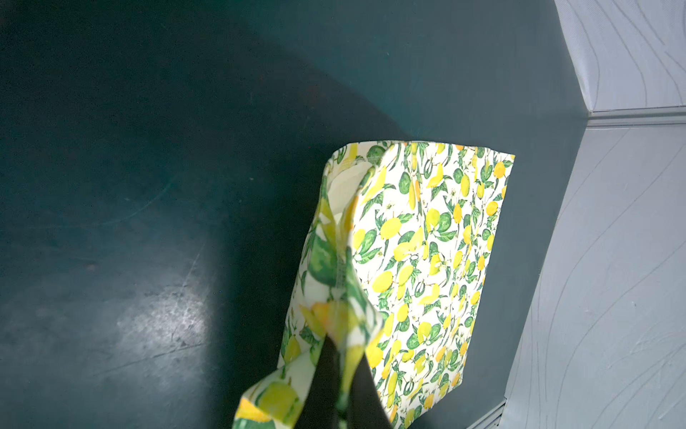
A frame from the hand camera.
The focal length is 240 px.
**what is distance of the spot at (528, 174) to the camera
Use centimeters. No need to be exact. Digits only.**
41

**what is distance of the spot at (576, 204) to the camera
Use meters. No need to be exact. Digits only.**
0.56

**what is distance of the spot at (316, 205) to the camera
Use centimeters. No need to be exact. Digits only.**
18

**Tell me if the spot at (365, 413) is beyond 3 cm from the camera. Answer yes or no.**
yes

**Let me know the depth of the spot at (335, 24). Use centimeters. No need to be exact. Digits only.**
16

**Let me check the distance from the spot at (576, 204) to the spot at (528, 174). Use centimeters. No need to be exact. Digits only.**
27

